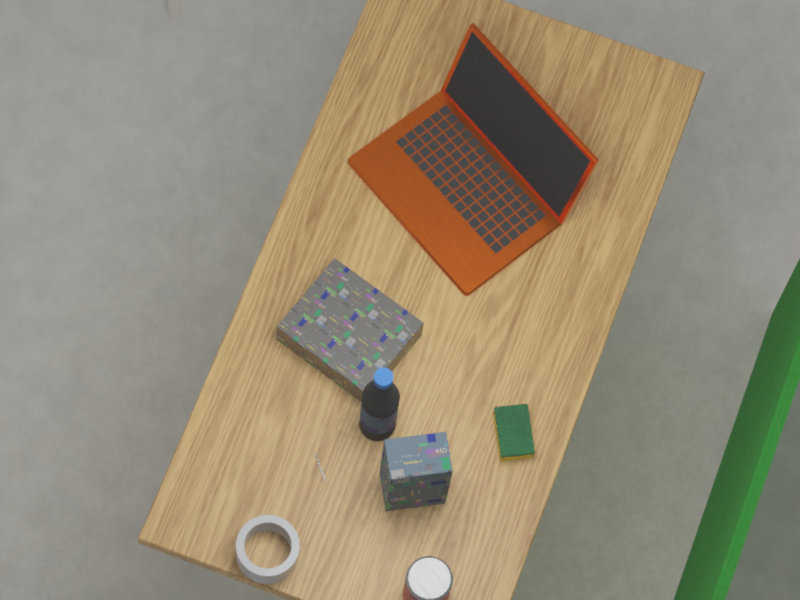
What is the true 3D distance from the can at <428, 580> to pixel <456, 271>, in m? 0.57 metres
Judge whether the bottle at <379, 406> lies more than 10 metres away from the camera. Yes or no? No
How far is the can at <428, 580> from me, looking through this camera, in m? 4.23 metres
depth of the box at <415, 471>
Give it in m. 4.23 metres
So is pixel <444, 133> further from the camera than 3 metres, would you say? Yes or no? Yes
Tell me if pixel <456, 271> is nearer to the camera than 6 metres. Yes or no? Yes
